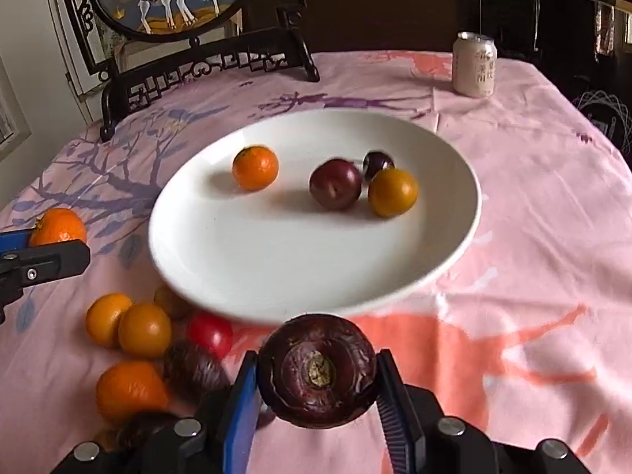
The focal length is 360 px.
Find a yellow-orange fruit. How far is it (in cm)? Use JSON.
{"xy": [393, 191], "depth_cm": 24.4}
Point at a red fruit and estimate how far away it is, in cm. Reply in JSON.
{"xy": [210, 334], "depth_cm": 19.1}
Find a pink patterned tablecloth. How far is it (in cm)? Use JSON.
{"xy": [556, 298], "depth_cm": 19.7}
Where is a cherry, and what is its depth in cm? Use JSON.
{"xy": [377, 162], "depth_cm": 27.5}
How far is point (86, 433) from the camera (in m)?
0.171
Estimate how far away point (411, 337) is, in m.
0.199
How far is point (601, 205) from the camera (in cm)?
24.4
